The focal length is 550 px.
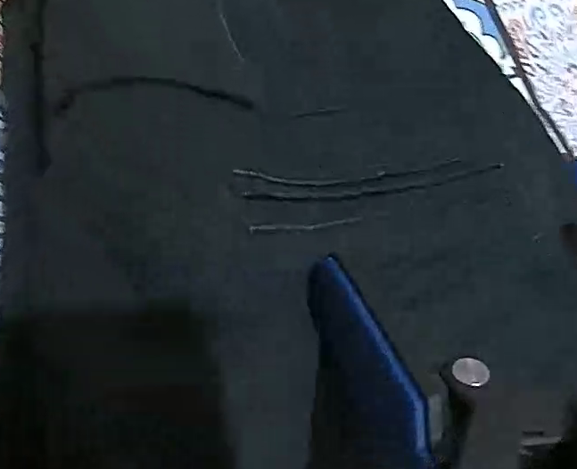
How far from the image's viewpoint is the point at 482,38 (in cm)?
35.4

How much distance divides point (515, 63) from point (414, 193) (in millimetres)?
248

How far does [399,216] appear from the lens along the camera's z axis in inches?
6.32

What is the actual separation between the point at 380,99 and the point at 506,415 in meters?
0.123

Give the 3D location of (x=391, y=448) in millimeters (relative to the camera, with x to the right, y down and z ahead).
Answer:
(19, 36, 86)

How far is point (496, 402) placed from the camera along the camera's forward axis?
0.262 ft

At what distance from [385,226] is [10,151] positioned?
0.347 ft

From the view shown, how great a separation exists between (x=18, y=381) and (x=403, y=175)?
0.121 metres

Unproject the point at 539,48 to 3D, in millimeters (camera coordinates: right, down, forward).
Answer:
(196, -123, 366)

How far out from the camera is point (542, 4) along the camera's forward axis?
0.375m

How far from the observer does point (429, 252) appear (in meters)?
0.160

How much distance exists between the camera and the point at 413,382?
0.086 meters

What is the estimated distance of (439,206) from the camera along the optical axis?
168 mm

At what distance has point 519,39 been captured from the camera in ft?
1.188

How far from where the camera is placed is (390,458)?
8.6 cm

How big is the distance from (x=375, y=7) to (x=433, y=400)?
16.3 cm

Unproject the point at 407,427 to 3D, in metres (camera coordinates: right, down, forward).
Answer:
(0.020, 0.031, 0.082)
